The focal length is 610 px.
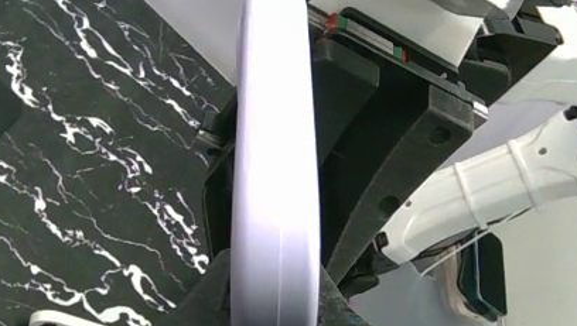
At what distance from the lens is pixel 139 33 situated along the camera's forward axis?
0.687 metres

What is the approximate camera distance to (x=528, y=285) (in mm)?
2525

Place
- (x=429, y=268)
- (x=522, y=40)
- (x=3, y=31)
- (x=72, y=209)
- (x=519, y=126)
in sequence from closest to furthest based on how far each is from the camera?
(x=522, y=40), (x=72, y=209), (x=3, y=31), (x=519, y=126), (x=429, y=268)

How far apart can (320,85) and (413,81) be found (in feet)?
0.114

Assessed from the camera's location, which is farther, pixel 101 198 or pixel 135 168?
pixel 135 168

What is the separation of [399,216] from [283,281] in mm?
470

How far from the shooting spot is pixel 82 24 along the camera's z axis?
0.622 metres

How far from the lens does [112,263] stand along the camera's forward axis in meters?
0.506

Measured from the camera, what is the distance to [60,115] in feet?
1.774

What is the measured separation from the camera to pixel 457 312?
92.7 cm

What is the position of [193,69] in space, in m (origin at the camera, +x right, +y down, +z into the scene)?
(-0.113, -0.110, 0.731)

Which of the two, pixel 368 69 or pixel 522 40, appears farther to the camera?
pixel 522 40

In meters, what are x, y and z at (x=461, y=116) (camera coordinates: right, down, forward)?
(0.059, -0.016, 0.211)

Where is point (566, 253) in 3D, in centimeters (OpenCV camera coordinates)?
(114.5, 37.4, 251.2)

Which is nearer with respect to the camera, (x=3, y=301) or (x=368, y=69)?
(x=368, y=69)

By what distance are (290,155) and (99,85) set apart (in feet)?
1.784

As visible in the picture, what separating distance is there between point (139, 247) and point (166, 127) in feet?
0.507

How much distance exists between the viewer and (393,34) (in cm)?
21.2

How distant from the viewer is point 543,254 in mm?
2566

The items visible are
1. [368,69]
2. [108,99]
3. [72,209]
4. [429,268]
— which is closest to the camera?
[368,69]

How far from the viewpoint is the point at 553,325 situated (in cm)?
238.2

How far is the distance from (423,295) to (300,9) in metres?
0.825

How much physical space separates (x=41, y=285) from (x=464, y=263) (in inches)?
26.34
